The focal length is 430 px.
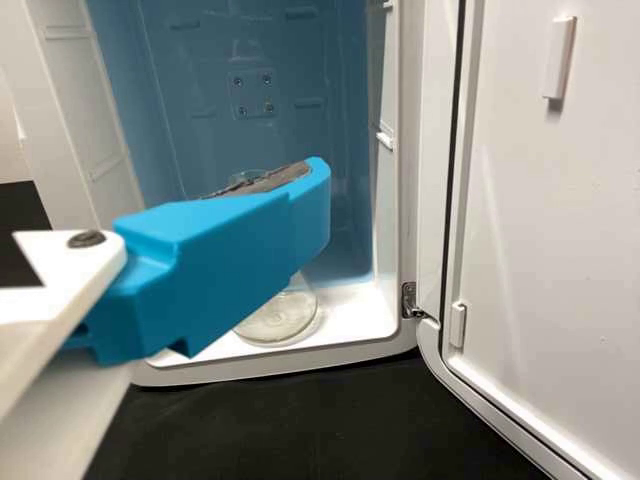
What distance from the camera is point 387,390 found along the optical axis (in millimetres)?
346

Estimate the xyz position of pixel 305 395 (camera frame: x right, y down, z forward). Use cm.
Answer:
(-0.8, 12.4, 34.9)

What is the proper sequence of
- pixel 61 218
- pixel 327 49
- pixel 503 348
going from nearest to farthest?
pixel 503 348 → pixel 61 218 → pixel 327 49

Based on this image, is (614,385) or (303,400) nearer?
(614,385)

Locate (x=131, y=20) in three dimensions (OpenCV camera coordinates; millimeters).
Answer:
(-164, -197, 392)

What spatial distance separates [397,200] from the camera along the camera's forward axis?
0.31 m

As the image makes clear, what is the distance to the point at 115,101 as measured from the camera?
1.218ft

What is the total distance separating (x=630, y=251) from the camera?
0.19 meters

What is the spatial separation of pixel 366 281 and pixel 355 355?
0.278 feet

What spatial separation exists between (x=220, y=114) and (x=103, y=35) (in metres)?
0.13

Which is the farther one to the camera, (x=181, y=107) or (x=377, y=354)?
(x=181, y=107)

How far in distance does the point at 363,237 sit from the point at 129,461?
27.8 centimetres

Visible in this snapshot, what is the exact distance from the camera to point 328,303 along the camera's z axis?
404 mm

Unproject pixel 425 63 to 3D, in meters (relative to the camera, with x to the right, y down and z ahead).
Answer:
(0.065, -0.105, 0.259)

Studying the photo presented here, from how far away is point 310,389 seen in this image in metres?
0.35

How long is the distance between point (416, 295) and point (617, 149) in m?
0.18

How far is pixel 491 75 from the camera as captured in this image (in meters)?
0.23

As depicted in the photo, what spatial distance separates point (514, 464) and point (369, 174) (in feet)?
0.81

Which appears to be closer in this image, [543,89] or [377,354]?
[543,89]

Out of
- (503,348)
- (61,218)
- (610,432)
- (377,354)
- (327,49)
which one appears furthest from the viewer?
(327,49)

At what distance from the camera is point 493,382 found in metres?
0.29

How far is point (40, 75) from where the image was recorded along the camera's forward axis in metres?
0.28

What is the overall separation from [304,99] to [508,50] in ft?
0.88
